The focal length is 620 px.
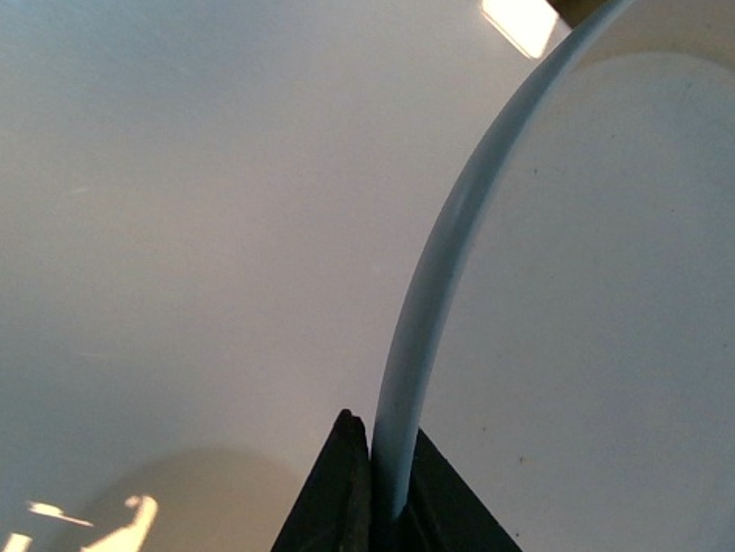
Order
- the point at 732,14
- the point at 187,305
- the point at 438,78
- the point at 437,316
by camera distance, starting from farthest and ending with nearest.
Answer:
the point at 438,78 > the point at 187,305 > the point at 732,14 > the point at 437,316

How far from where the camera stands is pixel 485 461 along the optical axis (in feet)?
0.415

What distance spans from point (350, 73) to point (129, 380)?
27.5 centimetres

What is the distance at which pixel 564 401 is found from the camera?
13.9 centimetres

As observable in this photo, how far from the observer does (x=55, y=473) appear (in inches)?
14.08

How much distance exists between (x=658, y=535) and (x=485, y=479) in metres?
0.072

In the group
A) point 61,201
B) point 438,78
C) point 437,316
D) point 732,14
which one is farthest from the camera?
point 438,78

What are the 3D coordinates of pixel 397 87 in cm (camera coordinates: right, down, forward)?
(2.3, -14.9, 50.1)

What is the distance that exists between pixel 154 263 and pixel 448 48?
306 millimetres

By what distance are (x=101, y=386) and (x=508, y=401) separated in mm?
315

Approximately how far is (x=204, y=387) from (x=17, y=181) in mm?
174

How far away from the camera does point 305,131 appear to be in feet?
1.488

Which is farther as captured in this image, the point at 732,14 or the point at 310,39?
the point at 310,39

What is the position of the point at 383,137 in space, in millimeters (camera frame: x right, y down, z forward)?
(12, -108, 495)

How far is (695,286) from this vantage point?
16.5cm

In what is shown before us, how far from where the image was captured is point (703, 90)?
155 millimetres

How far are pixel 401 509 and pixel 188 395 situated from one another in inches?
13.96

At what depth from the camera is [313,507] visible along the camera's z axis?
0.075 metres

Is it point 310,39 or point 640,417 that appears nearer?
point 640,417

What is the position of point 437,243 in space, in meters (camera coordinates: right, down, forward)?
(0.010, -0.005, 0.089)

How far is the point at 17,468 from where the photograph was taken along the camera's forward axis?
1.133 feet

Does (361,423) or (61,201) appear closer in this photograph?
(361,423)

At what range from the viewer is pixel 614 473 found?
0.153 meters
